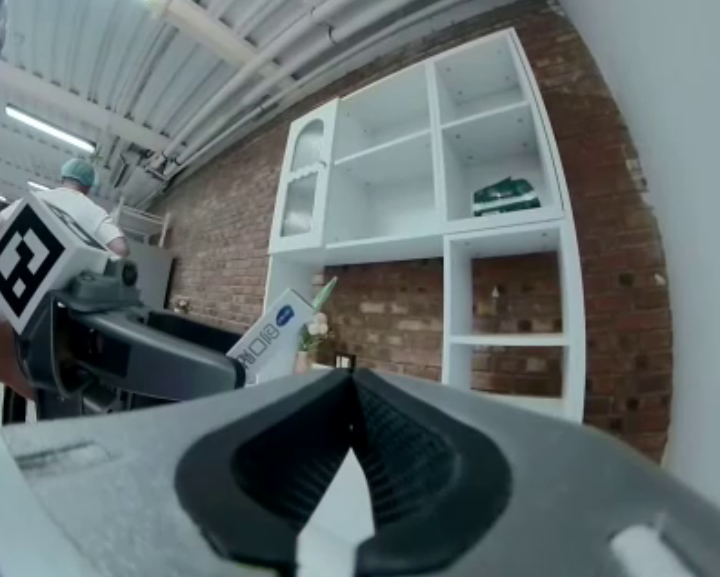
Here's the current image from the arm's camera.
Q1. Now determine: pixel 159,279 or pixel 386,295, which is farther from the camera?
A1. pixel 159,279

Q2. depth check: pixel 420,155 vs the box at 275,330, which is farther
A2. pixel 420,155

Q3. Camera distance of pixel 448,204 (inches)? Round it.
A3. 27 in

Q4. Where along the depth axis is pixel 115,312, counting from the camera (inches)? Round it.
A4. 6 in

Q5. Figure out whether pixel 177,268 or pixel 340,164 is nearer the camera.
A5. pixel 340,164

Q6. In three-dimensional space, how far apart are pixel 115,312 and pixel 448,204 (inches)? Round it.
A6. 28 in

